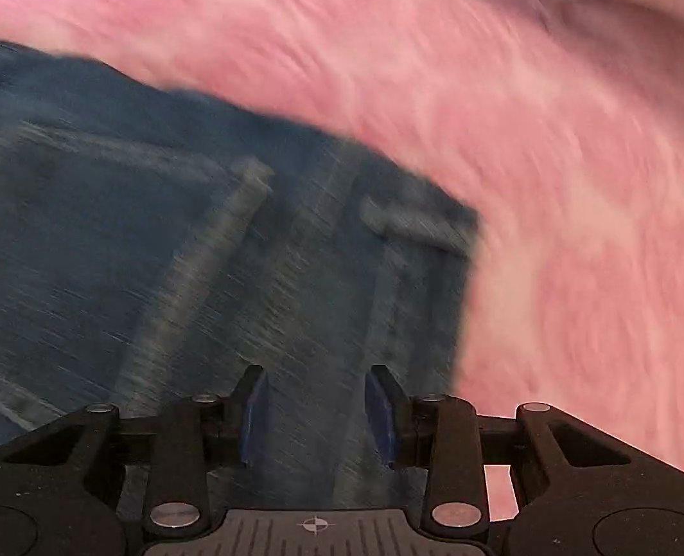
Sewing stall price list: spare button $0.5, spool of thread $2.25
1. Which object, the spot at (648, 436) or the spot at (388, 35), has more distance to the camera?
The spot at (388, 35) lies farther out.
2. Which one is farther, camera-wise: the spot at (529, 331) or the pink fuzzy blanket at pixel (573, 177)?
It would be the pink fuzzy blanket at pixel (573, 177).
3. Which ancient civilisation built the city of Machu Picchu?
The Inca built Machu Picchu.
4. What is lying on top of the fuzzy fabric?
a piece of denim clothing
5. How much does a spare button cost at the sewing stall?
$0.5
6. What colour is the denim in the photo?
The denim is dark blue.
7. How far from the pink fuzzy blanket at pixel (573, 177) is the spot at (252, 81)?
25.7 cm
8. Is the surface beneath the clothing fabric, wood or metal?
Fabric
